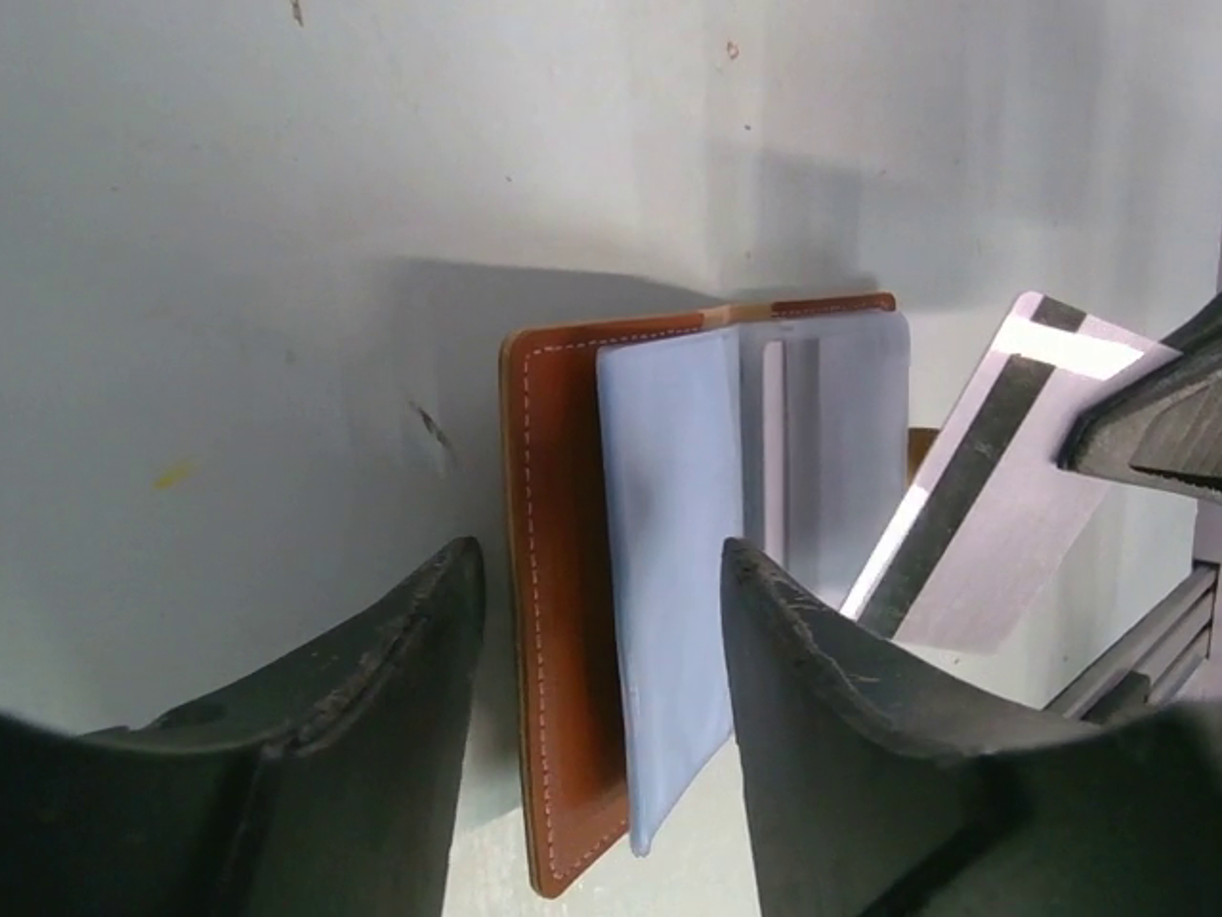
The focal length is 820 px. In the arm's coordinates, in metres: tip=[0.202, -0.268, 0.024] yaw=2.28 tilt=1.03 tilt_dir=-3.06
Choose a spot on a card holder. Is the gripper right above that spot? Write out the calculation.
Card holder: pixel (571, 734)
Where the gripper would land: (599, 559)
Offset right in the picture ≈ -0.010 m
Offset up in the picture ≈ -0.030 m
Picture right, in the arm's axes = (cos(yaw), sin(yaw)) = (cos(2.28), sin(2.28)) = (-0.651, 0.759)
Picture up, in the arm's axes = (-sin(yaw), cos(yaw)) = (-0.759, -0.651)
Move = offset right · picture right + offset up · picture up = -0.010 · (-0.651, 0.759) + (-0.030) · (-0.759, -0.651) = (0.029, 0.012) m
New position = tip + move = (0.202, -0.268) + (0.029, 0.012) = (0.231, -0.256) m
Length of the move = √(0.029² + 0.012²) = 0.031 m
Lined up (within 0.02 m)? 0.031 ≥ 0.02, so no
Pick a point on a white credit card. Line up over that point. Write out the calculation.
White credit card: pixel (993, 511)
Where the gripper would land: (599, 559)
Offset right in the picture ≈ 0.089 m
Offset up in the picture ≈ 0.001 m
Picture right, in the arm's axes = (cos(yaw), sin(yaw)) = (cos(2.28), sin(2.28)) = (-0.651, 0.759)
Picture up, in the arm's axes = (-sin(yaw), cos(yaw)) = (-0.759, -0.651)
Move = offset right · picture right + offset up · picture up = 0.089 · (-0.651, 0.759) + 0.001 · (-0.759, -0.651) = (-0.059, 0.067) m
New position = tip + move = (0.202, -0.268) + (-0.059, 0.067) = (0.143, -0.201) m
Length of the move = √((-0.059)² + 0.067²) = 0.089 m
Lined up before moving (within 0.02 m)? 0.089 ≥ 0.02, so no
